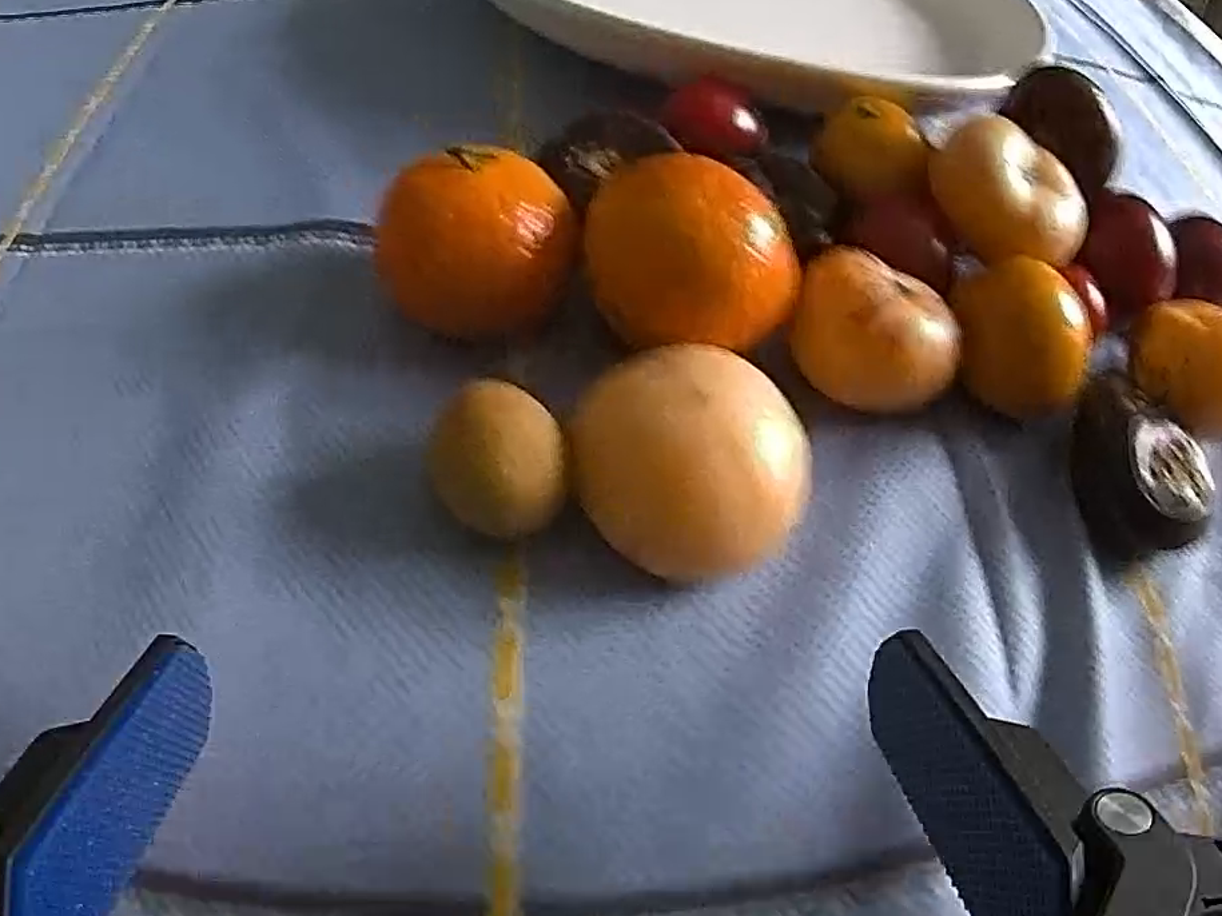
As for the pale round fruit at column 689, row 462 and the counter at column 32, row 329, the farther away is the counter.
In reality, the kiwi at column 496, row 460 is 1.1 in wide.
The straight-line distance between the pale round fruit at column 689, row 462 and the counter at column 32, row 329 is 6.8 in.
